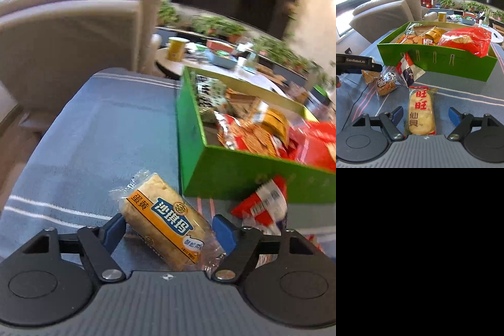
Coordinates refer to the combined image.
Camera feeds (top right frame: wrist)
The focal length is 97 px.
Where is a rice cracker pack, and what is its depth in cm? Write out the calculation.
Position in the image: (421, 112)
Edge pixels: (408, 110), (433, 111)
Span in pixels = √((433 - 408)² + (111 - 110)²) = 25 px
Physical span ≈ 3.6 cm
Depth = focal length × physical span / span in pixels = 97 × 3.6 / 25 = 14.0 cm
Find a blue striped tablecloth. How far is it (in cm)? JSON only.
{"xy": [470, 89], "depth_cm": 18.9}
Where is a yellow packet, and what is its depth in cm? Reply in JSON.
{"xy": [435, 33], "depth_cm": 23.2}
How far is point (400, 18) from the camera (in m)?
0.47
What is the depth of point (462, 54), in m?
0.17
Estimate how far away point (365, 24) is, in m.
0.52
